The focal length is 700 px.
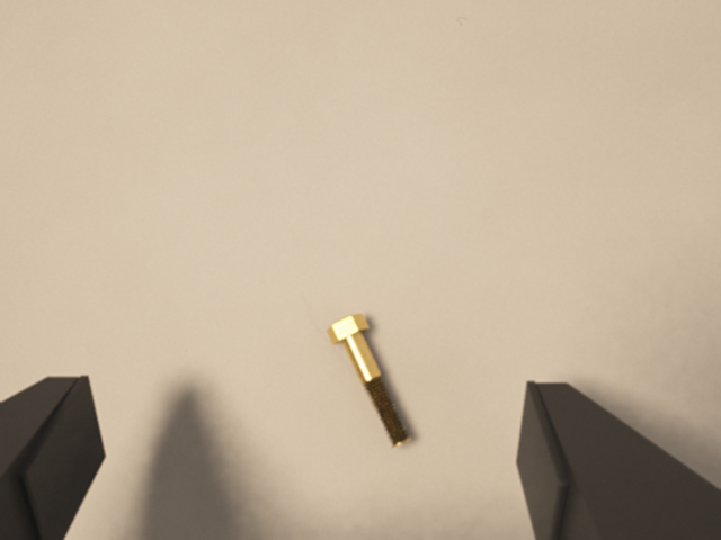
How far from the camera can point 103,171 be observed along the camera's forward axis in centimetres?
14.0

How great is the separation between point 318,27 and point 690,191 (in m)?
0.077

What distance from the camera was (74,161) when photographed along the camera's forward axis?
141mm

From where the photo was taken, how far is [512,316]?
0.123 m

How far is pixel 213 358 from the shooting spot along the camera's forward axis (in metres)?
0.130

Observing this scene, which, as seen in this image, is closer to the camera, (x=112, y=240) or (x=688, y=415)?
(x=688, y=415)

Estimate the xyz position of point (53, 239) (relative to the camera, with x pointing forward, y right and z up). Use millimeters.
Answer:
(139, -61, 6)

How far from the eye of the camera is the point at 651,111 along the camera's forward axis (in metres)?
0.126

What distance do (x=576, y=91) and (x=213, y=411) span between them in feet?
0.293

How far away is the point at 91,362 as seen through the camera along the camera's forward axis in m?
0.133

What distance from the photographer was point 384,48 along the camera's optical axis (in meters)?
0.136

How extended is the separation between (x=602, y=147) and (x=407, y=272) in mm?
42

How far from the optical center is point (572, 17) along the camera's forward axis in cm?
13.2

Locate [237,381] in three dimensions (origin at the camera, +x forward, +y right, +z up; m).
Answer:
(0.128, -0.023, -0.021)
